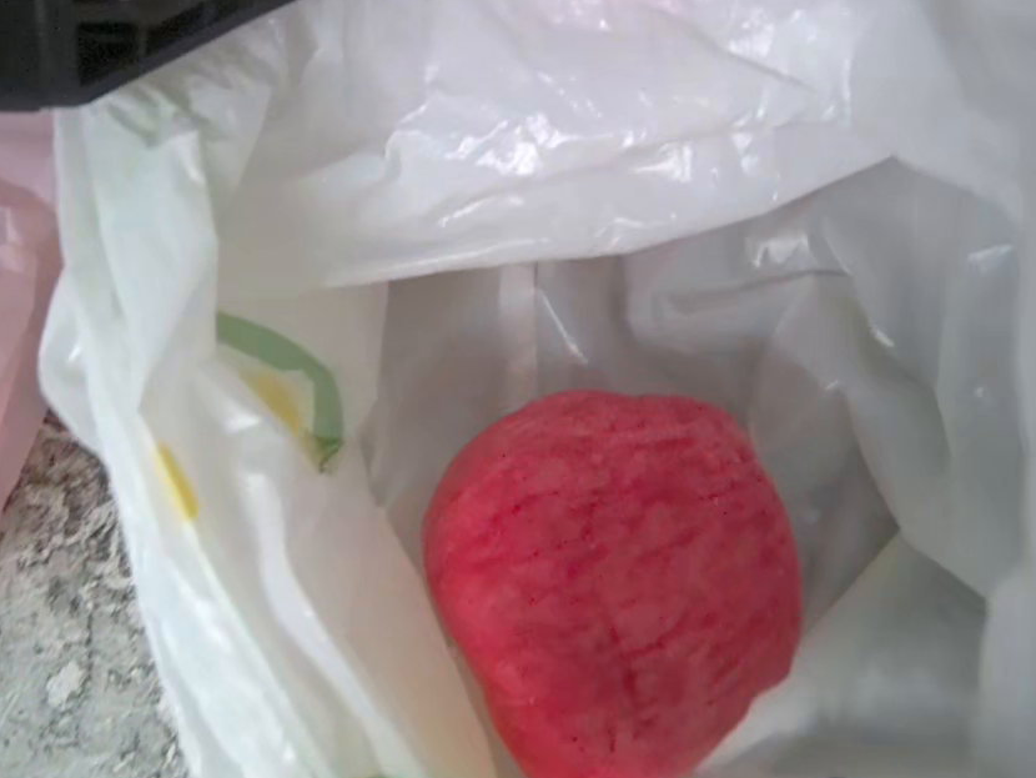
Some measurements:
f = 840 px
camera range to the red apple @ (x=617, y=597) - 148 mm
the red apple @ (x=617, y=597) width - 65 mm
